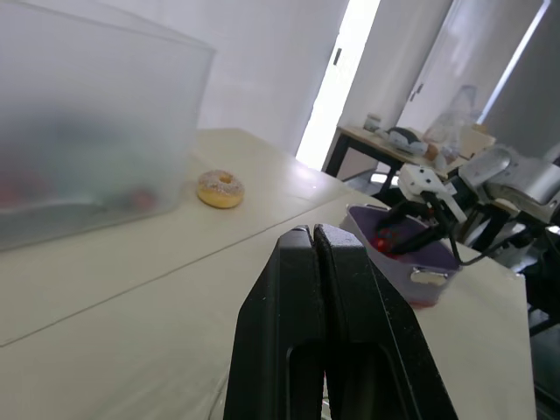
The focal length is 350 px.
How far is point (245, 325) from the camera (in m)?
0.064
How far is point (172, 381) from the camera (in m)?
0.267
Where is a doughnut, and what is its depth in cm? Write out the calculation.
Pixel: (220, 190)
Endpoints: (197, 189), (243, 189)
Apparent span = 243 − 197 = 46 px
Physical span ≈ 7.3 cm
Distance = focal length × physical span / apparent span = 350 × 7.3 / 46 = 55.5 cm
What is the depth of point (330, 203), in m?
0.695
